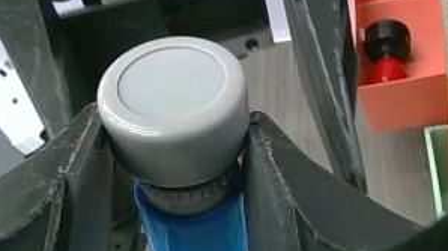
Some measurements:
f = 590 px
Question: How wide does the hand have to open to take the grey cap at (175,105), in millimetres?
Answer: 30 millimetres

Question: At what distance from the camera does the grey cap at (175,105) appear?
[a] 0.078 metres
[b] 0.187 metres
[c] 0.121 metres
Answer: c

